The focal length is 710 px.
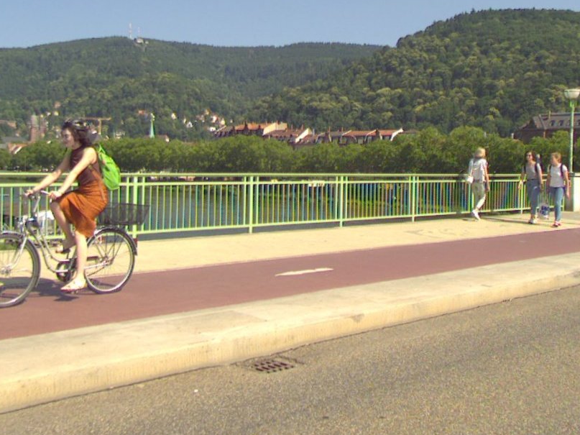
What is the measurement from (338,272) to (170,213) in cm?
380

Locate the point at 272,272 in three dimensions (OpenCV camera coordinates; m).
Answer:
(-0.22, 0.63, 8.56)

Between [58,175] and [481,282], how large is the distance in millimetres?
4959

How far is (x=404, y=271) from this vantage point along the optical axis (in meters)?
9.08

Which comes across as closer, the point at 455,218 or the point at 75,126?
the point at 75,126

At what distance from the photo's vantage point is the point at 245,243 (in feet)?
36.7

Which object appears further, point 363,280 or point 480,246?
point 480,246

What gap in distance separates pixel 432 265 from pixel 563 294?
62.7 inches

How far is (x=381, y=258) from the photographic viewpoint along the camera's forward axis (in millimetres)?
10128

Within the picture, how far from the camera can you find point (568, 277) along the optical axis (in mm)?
9765

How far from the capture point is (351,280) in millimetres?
8334

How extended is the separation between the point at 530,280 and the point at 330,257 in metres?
2.58

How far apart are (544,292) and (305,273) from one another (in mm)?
2949

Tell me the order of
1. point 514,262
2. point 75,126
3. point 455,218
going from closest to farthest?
1. point 75,126
2. point 514,262
3. point 455,218

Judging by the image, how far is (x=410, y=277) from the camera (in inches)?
345

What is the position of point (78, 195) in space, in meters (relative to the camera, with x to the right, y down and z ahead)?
(-2.05, -0.20, 6.79)

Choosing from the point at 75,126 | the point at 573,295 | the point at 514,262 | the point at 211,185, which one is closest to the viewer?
the point at 75,126

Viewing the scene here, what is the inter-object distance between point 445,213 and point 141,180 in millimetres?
8467

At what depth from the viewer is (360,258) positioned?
10.2 meters

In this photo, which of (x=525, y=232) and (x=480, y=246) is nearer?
(x=480, y=246)

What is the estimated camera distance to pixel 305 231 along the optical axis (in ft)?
43.2

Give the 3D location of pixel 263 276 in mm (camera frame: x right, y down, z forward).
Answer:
(-322, 647, 8277)

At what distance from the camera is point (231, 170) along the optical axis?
40.7 feet
